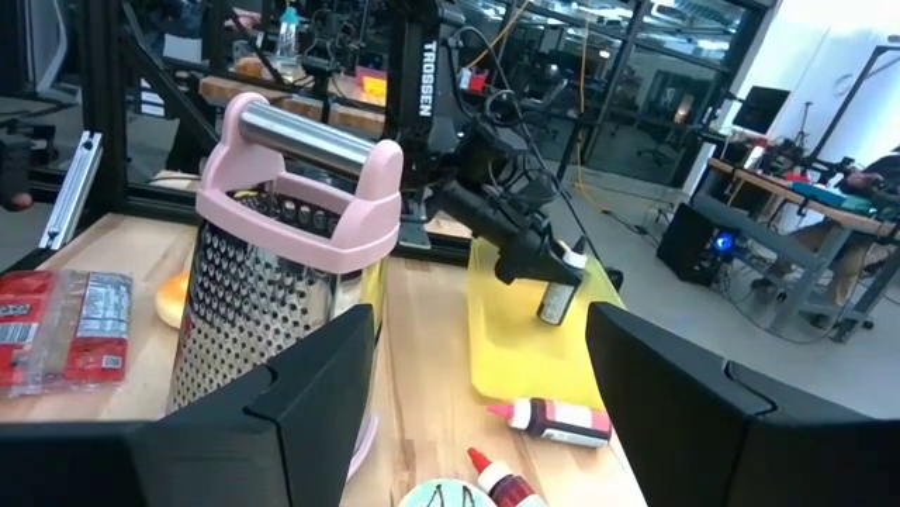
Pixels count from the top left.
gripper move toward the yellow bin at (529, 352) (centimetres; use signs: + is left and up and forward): -8.5, -24.5, +36.2
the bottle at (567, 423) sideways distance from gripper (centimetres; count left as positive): -9.9
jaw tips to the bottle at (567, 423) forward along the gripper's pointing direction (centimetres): 23.9
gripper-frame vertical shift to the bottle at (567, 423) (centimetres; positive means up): -23.9
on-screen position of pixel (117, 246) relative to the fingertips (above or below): above
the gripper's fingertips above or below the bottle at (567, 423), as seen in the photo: above
